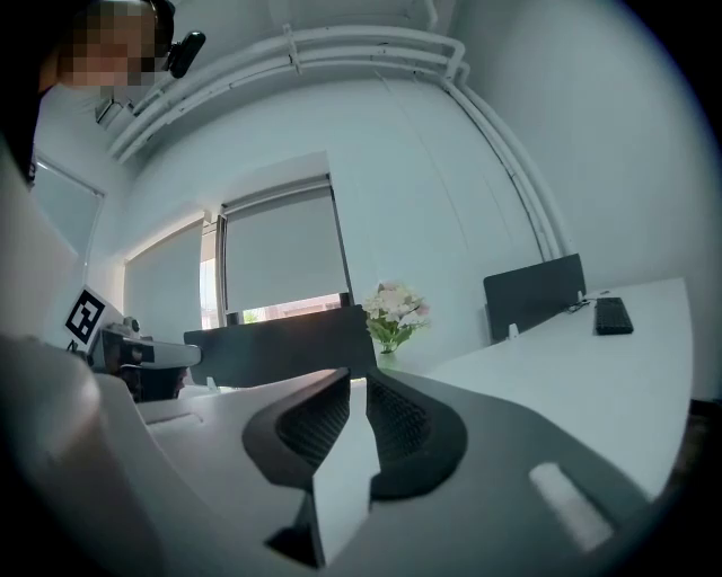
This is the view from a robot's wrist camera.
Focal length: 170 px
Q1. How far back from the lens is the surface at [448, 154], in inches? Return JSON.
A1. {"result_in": 29.4}

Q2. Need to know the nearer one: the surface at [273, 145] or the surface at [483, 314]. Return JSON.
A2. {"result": "surface at [483, 314]"}

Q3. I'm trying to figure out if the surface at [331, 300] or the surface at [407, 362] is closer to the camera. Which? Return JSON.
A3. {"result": "surface at [407, 362]"}

